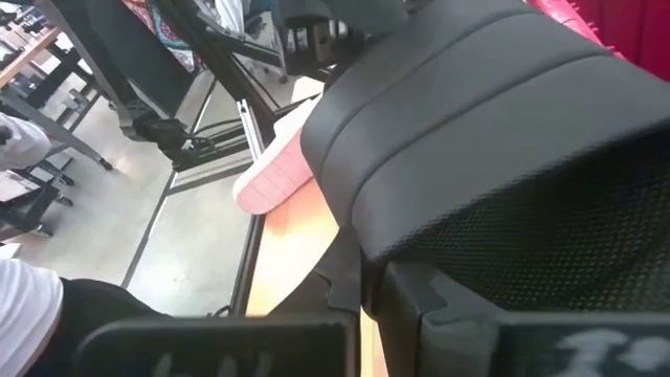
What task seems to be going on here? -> The gripper seems to be picking up or handling footwear.
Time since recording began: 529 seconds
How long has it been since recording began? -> It has been 529 seconds since recording began.
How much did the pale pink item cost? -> I can't tell its price from the photo.
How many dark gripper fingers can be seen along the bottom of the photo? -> There are two gripper fingers.
Is point (214, 63) in front of point (452, 122), as seen from the camera? Reply YES or NO. -> NO
nearer the camera? point (176, 212) or point (380, 322) -> Point (380, 322)
